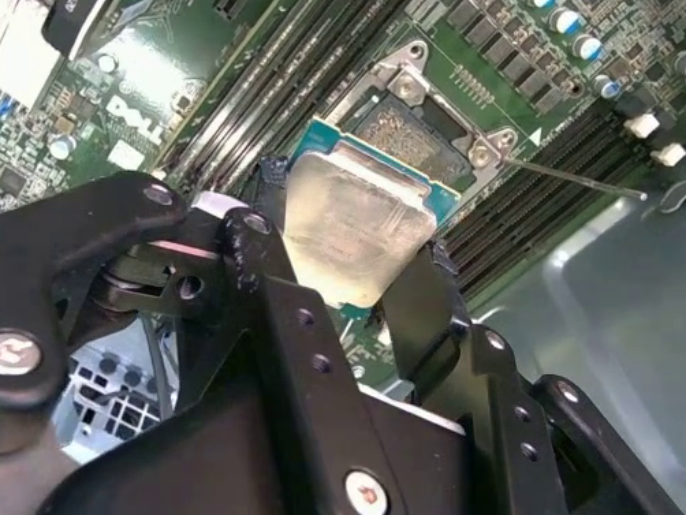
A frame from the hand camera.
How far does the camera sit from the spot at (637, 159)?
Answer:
about 0.242 metres
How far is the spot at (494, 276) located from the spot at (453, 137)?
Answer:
about 0.080 metres
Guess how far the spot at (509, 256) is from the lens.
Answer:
about 0.271 metres
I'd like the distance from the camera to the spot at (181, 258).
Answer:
about 0.102 metres
